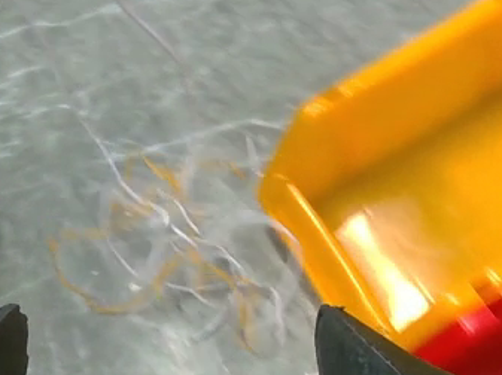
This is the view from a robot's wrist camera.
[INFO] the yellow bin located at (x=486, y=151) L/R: right
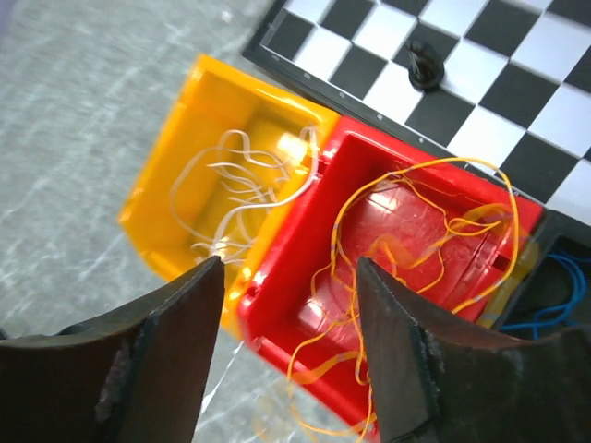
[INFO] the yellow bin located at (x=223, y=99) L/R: left
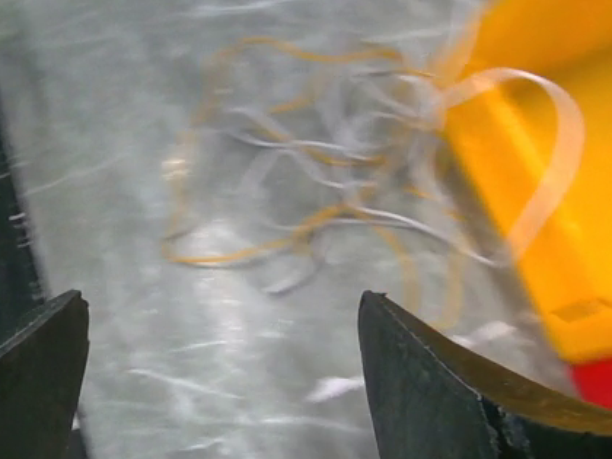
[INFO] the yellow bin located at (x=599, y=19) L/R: right
